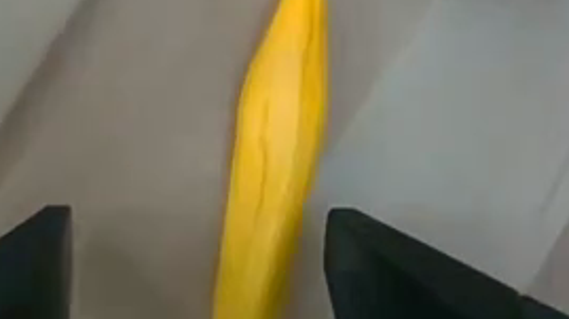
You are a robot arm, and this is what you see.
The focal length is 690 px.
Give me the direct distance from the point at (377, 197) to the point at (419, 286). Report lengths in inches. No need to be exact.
2in

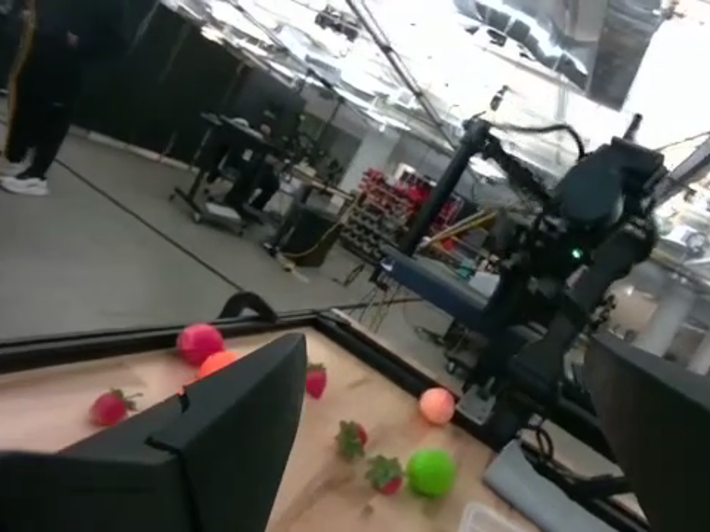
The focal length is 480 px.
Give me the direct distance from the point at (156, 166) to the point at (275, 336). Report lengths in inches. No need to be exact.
193in

